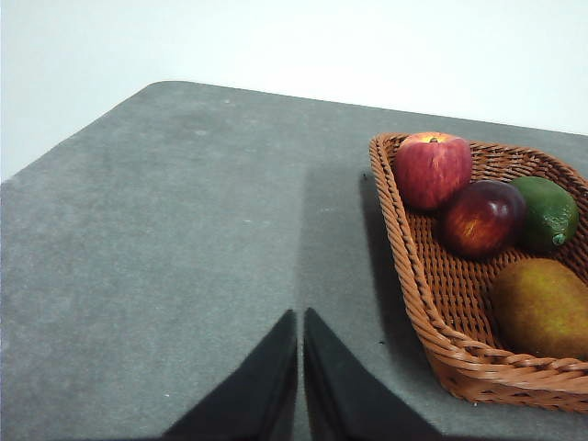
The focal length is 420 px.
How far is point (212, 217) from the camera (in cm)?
37.0
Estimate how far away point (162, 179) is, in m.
0.415
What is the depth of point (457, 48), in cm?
65.1
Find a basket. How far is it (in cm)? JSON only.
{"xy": [432, 322], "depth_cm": 20.6}
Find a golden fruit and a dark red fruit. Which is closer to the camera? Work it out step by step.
Golden fruit: pixel (542, 308), depth ≈ 24.3 cm
Dark red fruit: pixel (482, 218), depth ≈ 31.5 cm
Comparison: 24.3 < 31.5
Closer: golden fruit
